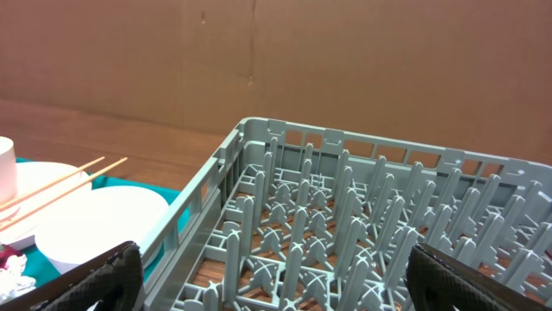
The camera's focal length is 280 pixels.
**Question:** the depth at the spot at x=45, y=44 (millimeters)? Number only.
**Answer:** 625

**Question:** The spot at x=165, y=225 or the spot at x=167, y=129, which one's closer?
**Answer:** spot at x=165, y=225

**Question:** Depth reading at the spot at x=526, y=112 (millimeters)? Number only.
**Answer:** 522

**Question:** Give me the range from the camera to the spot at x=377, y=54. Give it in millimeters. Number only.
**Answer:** 523

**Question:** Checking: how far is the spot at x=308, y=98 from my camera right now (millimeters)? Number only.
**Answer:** 576

